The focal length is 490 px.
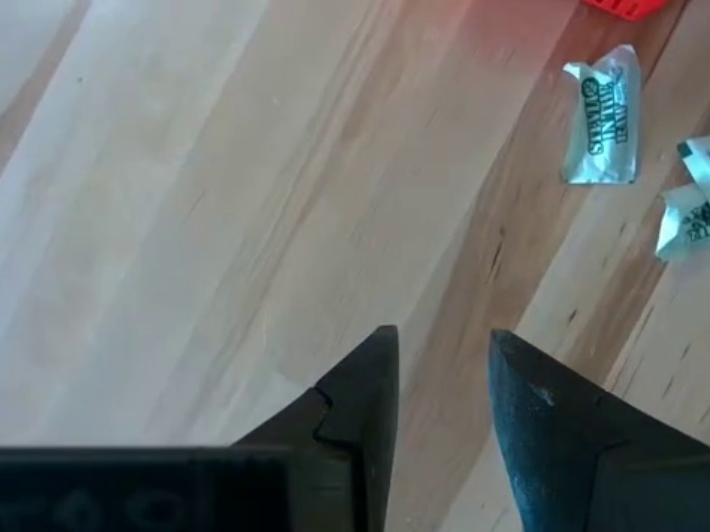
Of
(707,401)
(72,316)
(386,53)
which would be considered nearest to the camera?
(707,401)

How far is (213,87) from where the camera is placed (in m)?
0.250

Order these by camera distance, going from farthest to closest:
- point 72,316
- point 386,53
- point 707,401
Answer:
point 72,316
point 386,53
point 707,401

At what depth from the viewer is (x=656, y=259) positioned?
0.654 feet

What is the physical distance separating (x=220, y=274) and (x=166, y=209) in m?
0.043

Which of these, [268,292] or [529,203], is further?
[268,292]

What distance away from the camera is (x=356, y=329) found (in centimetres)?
22.6

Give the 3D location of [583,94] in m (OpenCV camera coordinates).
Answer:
(0.102, -0.076, 0.206)

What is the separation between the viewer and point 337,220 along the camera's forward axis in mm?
232

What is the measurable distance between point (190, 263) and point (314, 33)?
0.420 feet

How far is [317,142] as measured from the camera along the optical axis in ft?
0.775

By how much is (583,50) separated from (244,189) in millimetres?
172

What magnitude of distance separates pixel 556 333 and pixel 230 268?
0.510 feet

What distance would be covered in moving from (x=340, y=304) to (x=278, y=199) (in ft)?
0.193

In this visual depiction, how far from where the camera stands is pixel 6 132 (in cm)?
27.2

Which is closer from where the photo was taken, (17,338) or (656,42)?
(656,42)

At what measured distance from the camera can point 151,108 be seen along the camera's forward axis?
10.08 inches

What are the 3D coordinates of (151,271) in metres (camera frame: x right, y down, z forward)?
(-0.099, 0.003, 0.250)

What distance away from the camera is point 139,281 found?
0.822 feet

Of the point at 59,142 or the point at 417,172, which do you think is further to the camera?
the point at 59,142

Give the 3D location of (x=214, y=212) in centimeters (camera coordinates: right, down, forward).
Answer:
(-6.8, -2.6, 24.5)

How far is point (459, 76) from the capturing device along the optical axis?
224 millimetres

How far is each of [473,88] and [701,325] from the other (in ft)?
0.481
